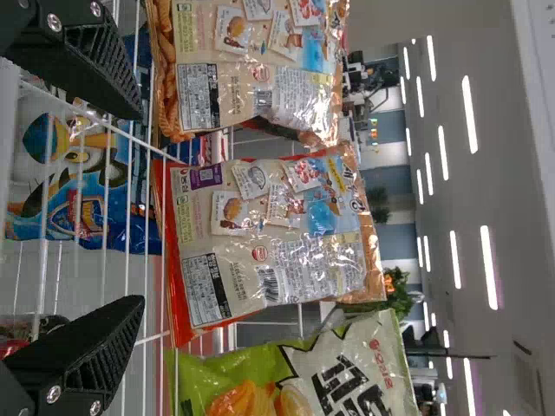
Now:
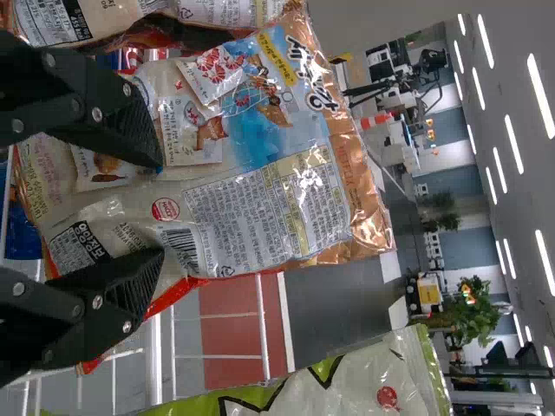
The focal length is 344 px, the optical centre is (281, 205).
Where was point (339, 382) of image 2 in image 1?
[349, 337]
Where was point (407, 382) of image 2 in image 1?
[384, 337]
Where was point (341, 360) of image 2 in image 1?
[350, 325]
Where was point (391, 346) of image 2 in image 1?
[377, 319]
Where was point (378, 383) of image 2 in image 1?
[370, 338]
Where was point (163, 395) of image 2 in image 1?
[223, 348]
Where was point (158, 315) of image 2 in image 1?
hidden
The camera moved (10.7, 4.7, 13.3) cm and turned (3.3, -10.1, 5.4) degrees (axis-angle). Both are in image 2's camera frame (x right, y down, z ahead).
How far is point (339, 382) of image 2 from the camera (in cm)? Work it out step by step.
In image 1: (349, 337)
Lens distortion: small
Without the rotation = (349, 337) rotated by (-3.3, 10.1, -5.4) degrees = (432, 358)
Disparity in x = 432 - 339 = 93 px
Pixels from centre = 432 - 281 = 151 px
Depth = (focal length · move right - pixels from centre · move ahead) / disparity = (344 · 10.7 - 151 · 13.3) / 93 = (3680.8 - 2008.3) / 93 = 1672.5 / 93 = 18.0 cm
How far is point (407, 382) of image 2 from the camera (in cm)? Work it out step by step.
In image 1: (384, 337)
Lens distortion: small
Without the rotation = (384, 337) rotated by (-3.3, 10.1, -5.4) degrees = (473, 357)
Disparity in x = 473 - 407 = 66 px
Pixels from centre = 473 - 281 = 192 px
Depth = (focal length · move right - pixels from centre · move ahead) / disparity = (344 · 10.7 - 192 · 13.3) / 66 = (3680.8 - 2553.6) / 66 = 1127.2 / 66 = 17.1 cm
